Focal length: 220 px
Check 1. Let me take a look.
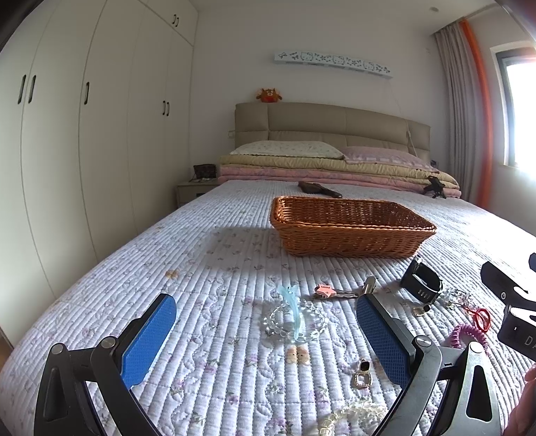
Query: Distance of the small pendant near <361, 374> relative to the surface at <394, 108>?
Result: 2.300 m
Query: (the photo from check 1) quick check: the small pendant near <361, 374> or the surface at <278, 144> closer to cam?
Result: the small pendant near <361, 374>
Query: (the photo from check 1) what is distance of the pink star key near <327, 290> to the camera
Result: 0.233 m
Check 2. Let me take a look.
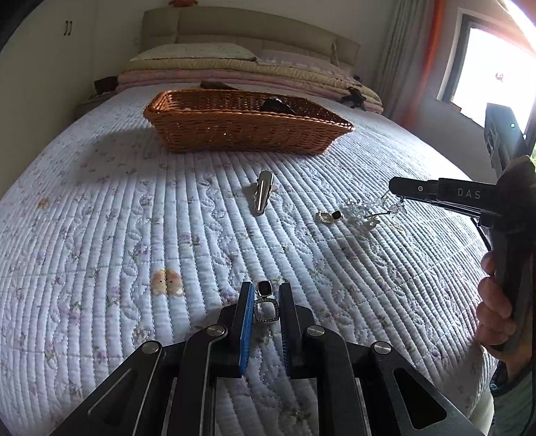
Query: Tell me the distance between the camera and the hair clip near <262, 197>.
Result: 0.205 m
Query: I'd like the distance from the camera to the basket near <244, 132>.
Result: 0.253 m
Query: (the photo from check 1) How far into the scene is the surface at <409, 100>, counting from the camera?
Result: 1.621 m
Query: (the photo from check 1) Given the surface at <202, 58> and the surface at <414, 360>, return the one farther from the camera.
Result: the surface at <202, 58>
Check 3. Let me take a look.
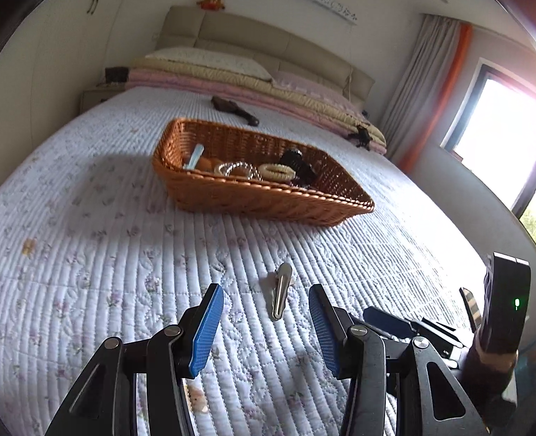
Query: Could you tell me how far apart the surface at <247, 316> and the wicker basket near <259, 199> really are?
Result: 0.119 m
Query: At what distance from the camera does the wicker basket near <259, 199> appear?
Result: 0.226 m
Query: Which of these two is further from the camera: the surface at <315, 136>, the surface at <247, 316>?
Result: the surface at <315, 136>
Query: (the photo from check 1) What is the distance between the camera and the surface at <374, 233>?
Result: 0.284 m
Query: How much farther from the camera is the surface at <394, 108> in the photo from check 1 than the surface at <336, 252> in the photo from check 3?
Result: 1.411 m
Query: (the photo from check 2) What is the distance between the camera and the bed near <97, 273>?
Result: 0.115 m
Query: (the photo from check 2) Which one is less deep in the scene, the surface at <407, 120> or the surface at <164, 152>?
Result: the surface at <164, 152>
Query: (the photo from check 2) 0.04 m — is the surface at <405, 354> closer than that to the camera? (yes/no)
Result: no
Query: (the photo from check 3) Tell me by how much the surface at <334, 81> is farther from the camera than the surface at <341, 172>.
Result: 1.216 m
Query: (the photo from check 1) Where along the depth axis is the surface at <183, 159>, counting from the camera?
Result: 1.881 m
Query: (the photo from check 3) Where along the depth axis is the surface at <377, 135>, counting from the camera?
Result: 1.351 m
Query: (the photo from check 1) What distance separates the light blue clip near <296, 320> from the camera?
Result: 0.199 m
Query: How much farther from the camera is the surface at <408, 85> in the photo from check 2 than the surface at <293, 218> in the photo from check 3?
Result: 1.195 m
